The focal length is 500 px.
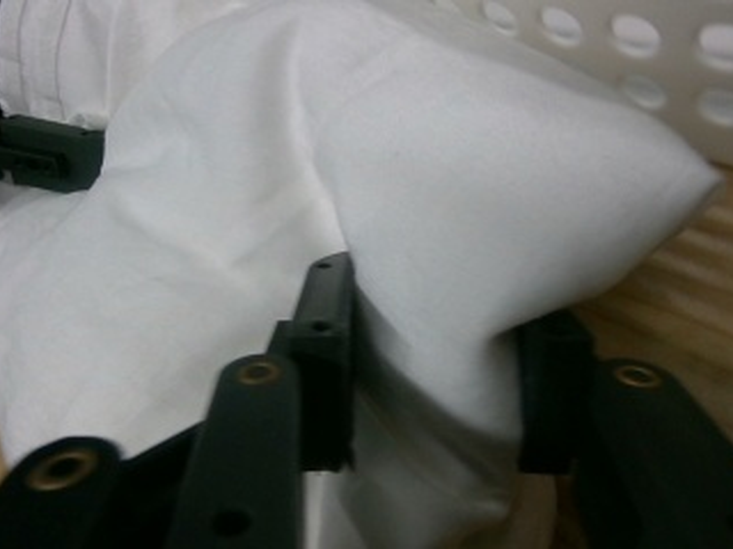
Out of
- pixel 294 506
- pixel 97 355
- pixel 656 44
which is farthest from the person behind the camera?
pixel 97 355

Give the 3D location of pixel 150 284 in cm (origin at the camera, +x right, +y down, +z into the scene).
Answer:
(-5.2, 0.3, 12.0)

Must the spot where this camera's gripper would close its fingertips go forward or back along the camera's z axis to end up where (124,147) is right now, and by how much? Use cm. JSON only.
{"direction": "forward", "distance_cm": 2.9}

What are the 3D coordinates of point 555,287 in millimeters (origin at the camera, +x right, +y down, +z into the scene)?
(28, 2, 74)

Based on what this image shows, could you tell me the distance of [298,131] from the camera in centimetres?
10.6

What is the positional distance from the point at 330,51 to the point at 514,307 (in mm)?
63

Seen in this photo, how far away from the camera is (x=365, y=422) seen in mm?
90

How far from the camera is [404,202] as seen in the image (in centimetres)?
8.6

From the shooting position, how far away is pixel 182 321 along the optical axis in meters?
0.11

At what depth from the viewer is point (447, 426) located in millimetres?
84

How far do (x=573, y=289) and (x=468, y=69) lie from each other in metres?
0.04

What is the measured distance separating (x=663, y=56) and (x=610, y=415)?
0.07 metres

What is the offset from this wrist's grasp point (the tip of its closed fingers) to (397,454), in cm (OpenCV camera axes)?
(-0.4, 2.4, -2.3)

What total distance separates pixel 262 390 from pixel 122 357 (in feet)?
0.21

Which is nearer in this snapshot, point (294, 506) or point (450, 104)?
point (294, 506)

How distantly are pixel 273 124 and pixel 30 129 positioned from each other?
9.8 centimetres

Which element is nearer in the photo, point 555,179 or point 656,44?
point 555,179

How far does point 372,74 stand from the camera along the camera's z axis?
9.3 cm

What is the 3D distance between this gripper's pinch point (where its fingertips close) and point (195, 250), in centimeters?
5.3

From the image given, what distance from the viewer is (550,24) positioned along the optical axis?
0.329 feet

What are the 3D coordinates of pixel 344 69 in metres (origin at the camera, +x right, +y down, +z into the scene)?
(-0.004, -0.040, 0.097)

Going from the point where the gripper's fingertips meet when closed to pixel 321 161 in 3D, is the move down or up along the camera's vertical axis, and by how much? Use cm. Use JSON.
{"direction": "up", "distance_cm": 3.2}

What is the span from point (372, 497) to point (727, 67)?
3.88 inches

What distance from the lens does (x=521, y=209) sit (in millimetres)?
74

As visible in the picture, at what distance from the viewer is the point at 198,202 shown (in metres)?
0.12

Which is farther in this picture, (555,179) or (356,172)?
(356,172)

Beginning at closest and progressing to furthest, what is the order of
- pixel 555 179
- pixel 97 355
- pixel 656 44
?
pixel 555 179 → pixel 656 44 → pixel 97 355
